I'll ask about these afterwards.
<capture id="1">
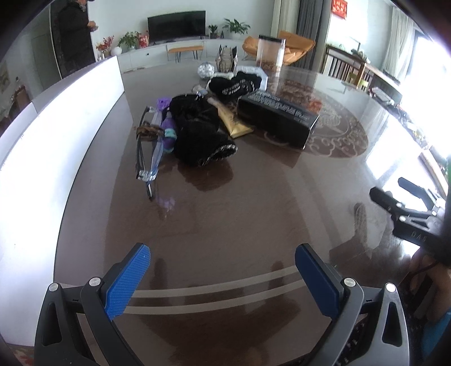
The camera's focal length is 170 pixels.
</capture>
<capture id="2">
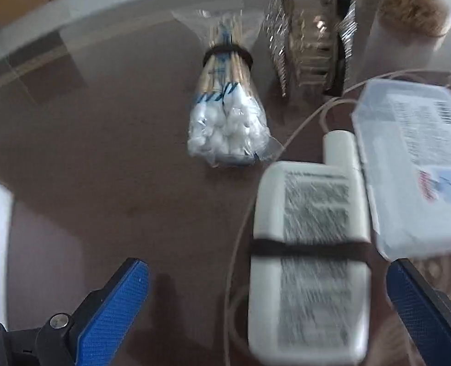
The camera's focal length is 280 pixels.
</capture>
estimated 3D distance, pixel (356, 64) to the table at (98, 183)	200 millimetres
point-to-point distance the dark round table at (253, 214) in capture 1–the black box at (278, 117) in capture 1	131 millimetres
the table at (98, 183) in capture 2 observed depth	163 millimetres
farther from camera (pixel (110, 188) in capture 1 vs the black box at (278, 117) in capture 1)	the black box at (278, 117) in capture 1
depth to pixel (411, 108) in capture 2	120 millimetres
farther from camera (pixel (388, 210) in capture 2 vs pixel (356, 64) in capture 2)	pixel (356, 64) in capture 2
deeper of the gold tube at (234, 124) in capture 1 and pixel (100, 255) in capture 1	the gold tube at (234, 124) in capture 1
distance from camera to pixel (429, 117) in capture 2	117 millimetres
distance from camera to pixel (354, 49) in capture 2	195 millimetres
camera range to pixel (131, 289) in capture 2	102 millimetres
